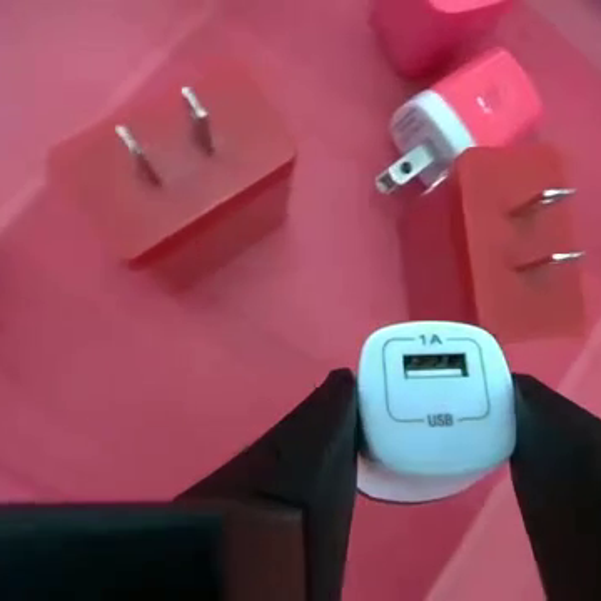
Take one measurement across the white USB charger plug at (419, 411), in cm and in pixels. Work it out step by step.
True size ≈ 2.6 cm
Endpoints: (359, 411), (513, 411)
Apparent size = 513 - 359 = 154 px
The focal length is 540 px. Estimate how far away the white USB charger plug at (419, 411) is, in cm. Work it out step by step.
Depth = focal length · true size / apparent size = 540 · 2.6 / 154 = 9.1 cm
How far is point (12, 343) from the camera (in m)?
0.150
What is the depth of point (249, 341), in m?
0.163
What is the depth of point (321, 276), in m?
0.170
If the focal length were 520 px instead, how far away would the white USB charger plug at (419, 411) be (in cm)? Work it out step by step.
Depth = focal length · true size / apparent size = 520 · 2.6 / 154 = 8.8 cm
